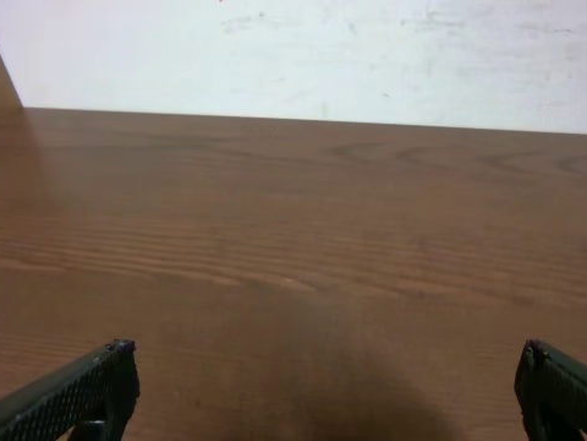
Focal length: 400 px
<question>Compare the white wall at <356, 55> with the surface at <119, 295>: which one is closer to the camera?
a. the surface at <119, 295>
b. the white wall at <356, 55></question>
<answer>a</answer>
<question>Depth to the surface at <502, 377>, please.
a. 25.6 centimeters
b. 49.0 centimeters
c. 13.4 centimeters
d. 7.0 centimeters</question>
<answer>a</answer>
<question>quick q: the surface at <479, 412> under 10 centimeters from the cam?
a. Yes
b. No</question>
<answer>b</answer>
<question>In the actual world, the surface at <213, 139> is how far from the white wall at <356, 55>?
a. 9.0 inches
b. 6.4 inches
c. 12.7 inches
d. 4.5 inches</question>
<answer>a</answer>
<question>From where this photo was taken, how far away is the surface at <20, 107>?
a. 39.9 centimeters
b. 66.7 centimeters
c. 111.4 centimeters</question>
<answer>b</answer>
